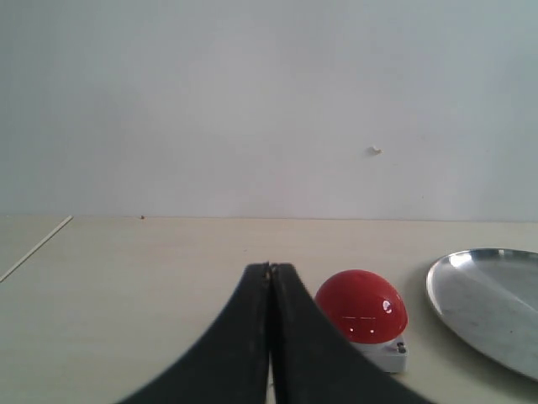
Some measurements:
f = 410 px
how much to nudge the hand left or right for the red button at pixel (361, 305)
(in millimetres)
88mm to the right
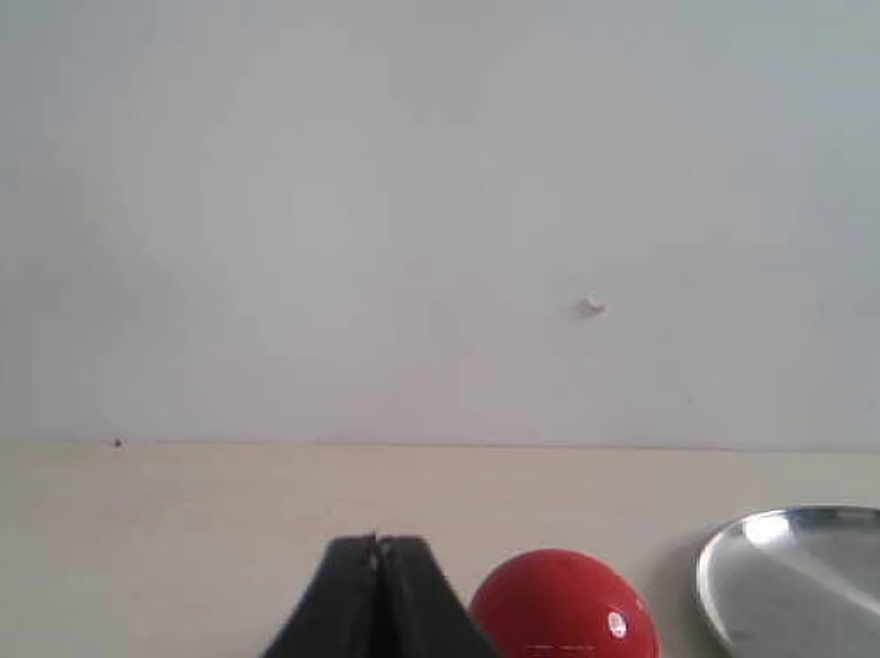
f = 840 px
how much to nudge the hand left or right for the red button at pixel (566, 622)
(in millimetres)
89mm to the right
